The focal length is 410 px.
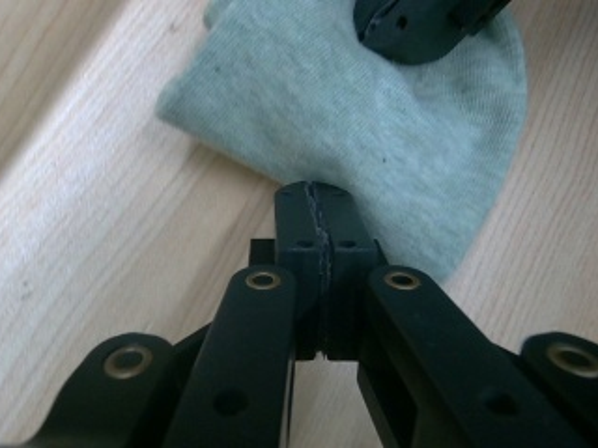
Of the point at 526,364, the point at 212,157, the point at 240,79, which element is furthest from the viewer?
the point at 212,157

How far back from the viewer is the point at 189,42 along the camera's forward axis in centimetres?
11.5

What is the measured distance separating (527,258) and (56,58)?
14.5 centimetres

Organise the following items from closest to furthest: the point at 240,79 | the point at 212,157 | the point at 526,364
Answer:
the point at 526,364 → the point at 240,79 → the point at 212,157

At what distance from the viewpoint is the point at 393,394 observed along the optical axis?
6.8cm

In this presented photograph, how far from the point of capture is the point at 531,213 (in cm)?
12.3

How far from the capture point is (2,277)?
0.097 m

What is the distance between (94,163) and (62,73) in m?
0.027

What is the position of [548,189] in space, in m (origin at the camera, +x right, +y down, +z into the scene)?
(0.075, -0.010, 0.125)

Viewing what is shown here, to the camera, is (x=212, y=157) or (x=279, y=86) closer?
(x=279, y=86)

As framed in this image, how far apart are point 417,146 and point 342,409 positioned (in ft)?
0.228

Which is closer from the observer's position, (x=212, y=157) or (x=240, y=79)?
(x=240, y=79)

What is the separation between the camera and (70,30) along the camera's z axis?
0.110 m

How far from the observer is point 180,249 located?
0.105 metres

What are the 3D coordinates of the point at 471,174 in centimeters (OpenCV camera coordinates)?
(4.4, -1.3, 10.6)

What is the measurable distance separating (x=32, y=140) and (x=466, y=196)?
0.113 meters

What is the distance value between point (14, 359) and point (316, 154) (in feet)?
0.287

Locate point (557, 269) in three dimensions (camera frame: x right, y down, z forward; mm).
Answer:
(76, 13, 121)

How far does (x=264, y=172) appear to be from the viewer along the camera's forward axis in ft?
0.323

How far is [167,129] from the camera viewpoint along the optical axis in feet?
0.361

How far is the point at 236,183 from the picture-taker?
0.363 feet

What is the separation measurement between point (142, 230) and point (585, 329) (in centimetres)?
12.7
